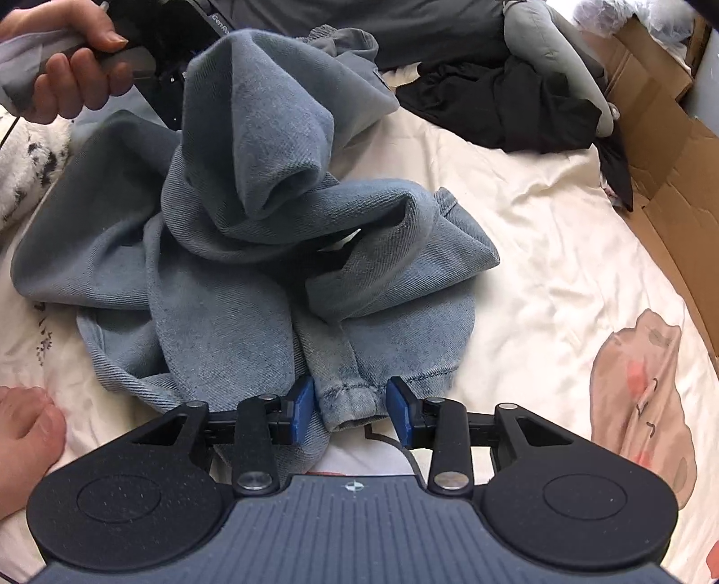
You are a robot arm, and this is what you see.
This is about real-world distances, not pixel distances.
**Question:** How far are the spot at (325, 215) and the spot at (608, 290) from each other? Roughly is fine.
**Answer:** 28 cm

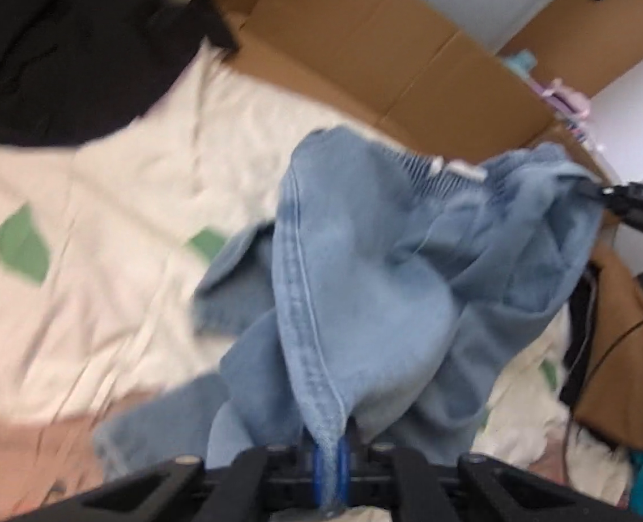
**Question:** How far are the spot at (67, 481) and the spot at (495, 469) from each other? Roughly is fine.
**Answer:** 32 cm

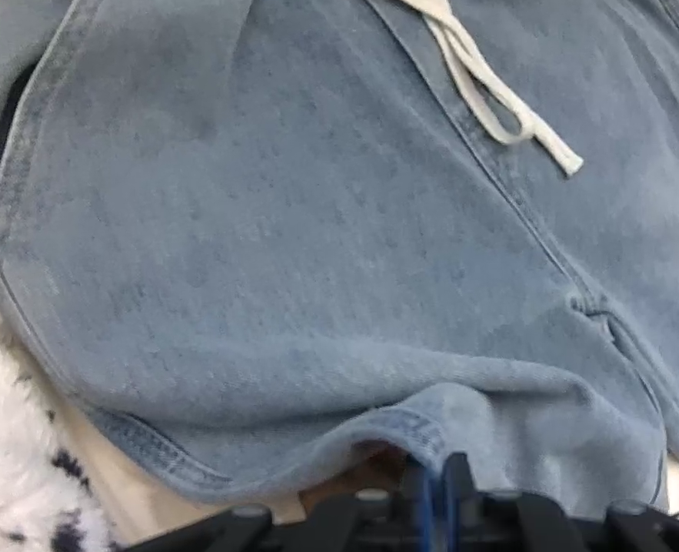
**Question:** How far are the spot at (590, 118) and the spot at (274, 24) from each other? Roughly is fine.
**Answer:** 20 cm

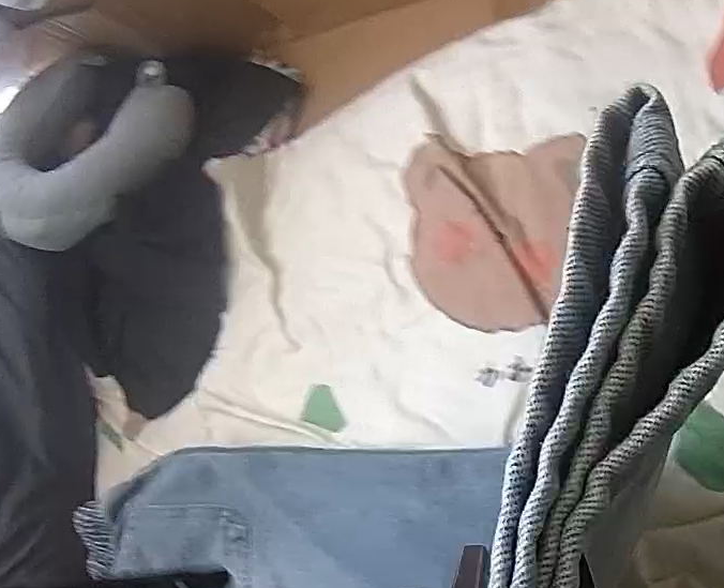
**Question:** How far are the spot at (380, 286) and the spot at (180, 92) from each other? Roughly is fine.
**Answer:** 40 cm

